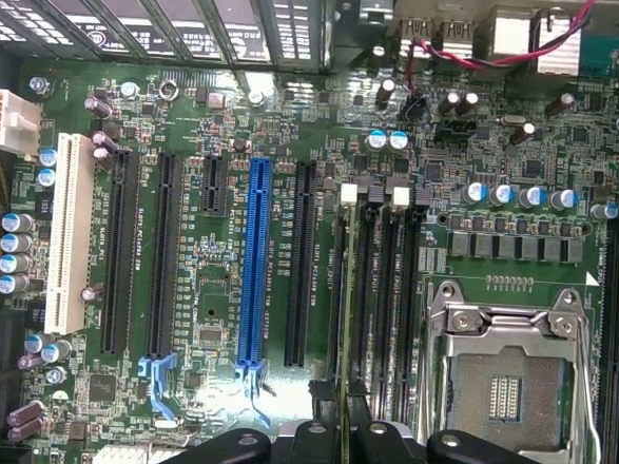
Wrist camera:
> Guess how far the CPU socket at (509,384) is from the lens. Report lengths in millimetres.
182 mm
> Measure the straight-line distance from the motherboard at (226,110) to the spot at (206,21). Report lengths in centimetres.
4.3 cm
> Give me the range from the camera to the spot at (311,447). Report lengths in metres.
0.089 m
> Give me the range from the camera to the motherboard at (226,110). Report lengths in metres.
0.192 m
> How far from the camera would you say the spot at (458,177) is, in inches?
7.4 in
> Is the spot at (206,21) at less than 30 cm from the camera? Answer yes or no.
Yes
